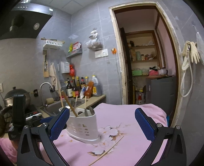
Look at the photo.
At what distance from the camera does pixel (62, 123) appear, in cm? Maybe 8 centimeters.
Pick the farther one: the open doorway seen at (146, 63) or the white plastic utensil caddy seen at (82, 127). The open doorway is the more distant one.
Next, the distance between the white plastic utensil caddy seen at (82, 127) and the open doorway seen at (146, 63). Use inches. Approximately 81 inches.
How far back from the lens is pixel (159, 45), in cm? Pixel (159, 45) sits about 134 centimeters away.
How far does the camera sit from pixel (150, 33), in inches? 56 inches or so.
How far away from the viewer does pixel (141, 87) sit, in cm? Its depth is about 187 centimeters.
